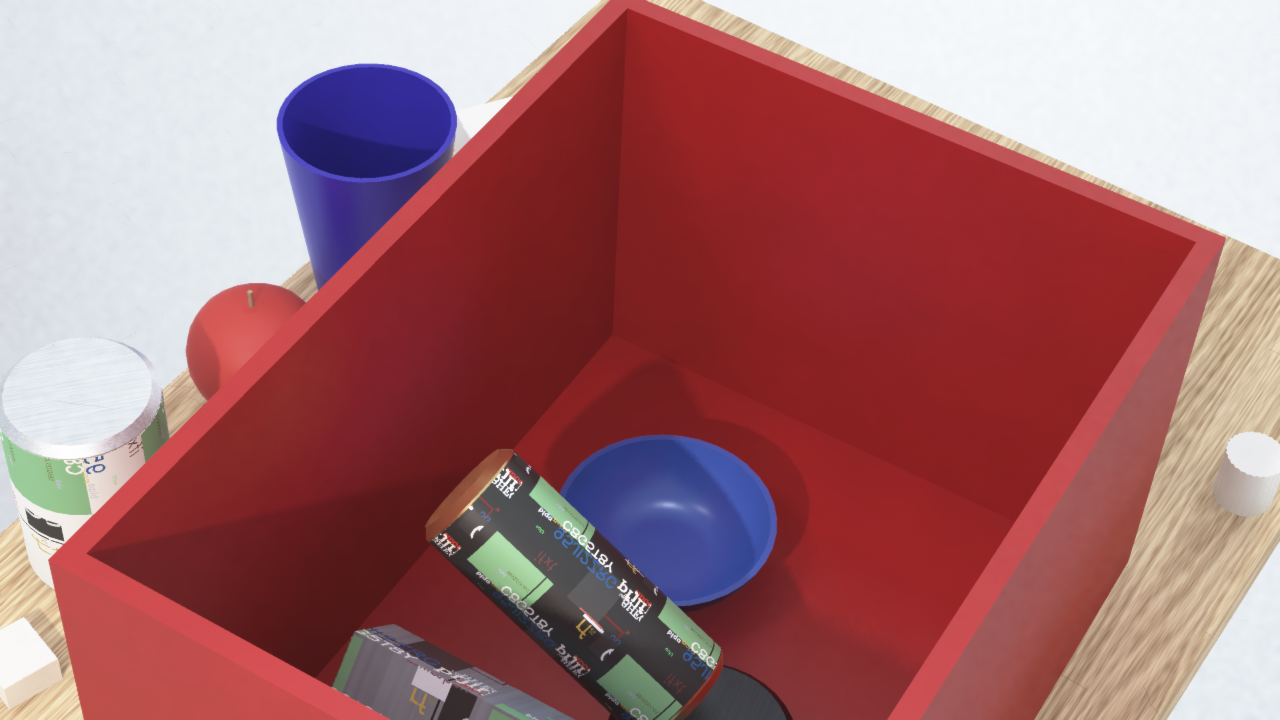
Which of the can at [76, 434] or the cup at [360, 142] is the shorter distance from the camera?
The can

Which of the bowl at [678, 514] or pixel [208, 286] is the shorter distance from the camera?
The bowl at [678, 514]

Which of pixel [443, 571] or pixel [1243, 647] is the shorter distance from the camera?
Pixel [443, 571]

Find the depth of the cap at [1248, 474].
1178 mm

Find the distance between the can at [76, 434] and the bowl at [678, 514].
295 mm

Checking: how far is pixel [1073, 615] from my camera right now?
1081 mm

